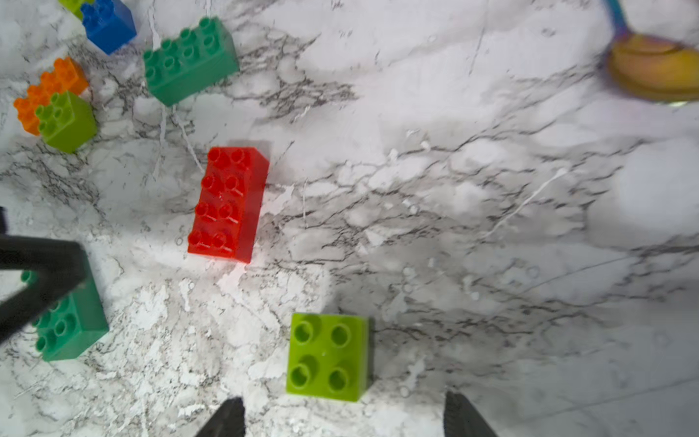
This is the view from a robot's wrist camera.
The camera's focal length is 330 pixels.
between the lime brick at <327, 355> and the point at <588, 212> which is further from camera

the point at <588, 212>

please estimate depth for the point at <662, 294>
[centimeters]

15 centimeters

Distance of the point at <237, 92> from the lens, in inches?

10 inches

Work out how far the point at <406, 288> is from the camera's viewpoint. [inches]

7 inches

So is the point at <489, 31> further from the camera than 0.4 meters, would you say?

no

